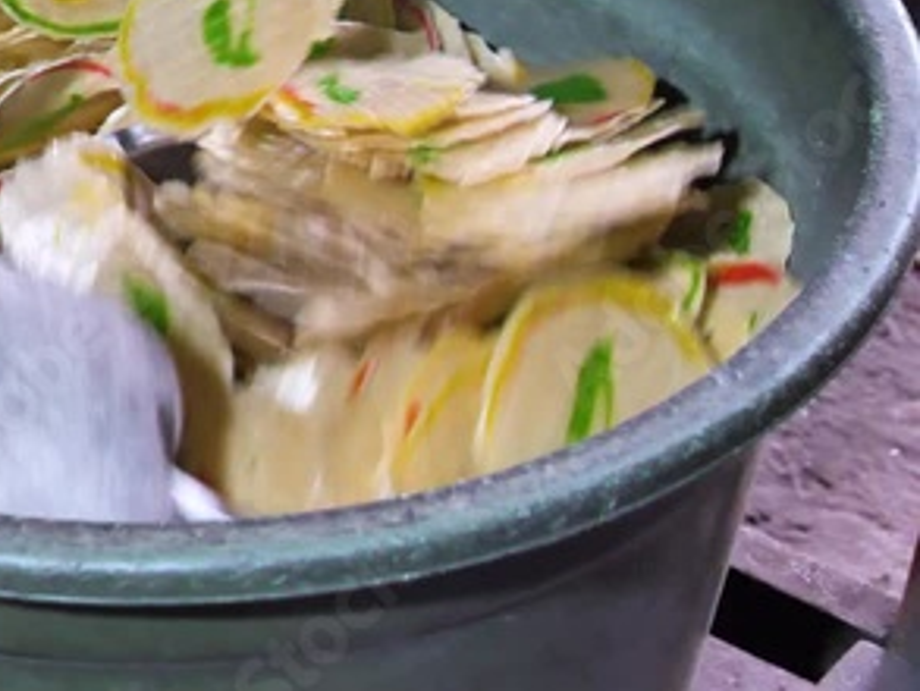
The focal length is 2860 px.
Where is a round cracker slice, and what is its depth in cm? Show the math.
Pixel: (582, 365)
Endpoints: (475, 435), (673, 309)
Size in pixels = √((673 - 475)² + (435 - 309)²) = 235 px
True size ≈ 9.0 cm
Depth = focal length × true size / size in pixels = 2860 × 9.0 / 235 = 109.5 cm
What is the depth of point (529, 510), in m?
0.92
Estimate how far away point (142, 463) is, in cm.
105.7
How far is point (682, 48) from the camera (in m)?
1.22
